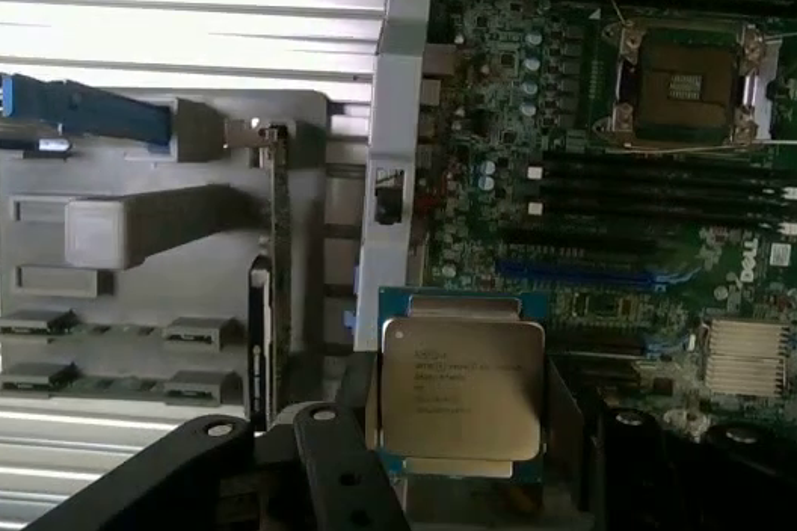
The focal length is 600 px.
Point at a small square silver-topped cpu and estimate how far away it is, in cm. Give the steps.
Position in the image: (462, 380)
Edge pixels: (459, 458), (464, 319)
Size in pixels = sqrt((464 - 459)^2 + (458 - 319)^2) = 139 px
True size: about 3.2 cm
Distance = focal length * true size / size in pixels = 600 * 3.2 / 139 = 13.8 cm
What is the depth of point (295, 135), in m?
0.38
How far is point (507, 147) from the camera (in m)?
0.36
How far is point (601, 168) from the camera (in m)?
0.35
